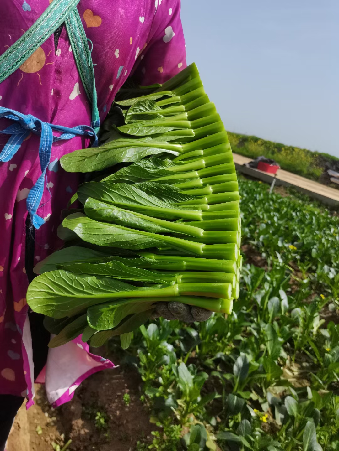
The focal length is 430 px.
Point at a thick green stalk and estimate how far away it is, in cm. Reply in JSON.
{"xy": [188, 263], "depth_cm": 65.8}
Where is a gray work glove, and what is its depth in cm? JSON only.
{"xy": [180, 312], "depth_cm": 61.1}
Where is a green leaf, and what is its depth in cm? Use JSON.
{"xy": [82, 292], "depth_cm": 60.4}
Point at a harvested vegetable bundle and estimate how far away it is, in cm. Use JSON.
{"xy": [147, 220], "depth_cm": 68.4}
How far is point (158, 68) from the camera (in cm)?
77.8
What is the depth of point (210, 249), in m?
0.67
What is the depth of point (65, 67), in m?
0.62
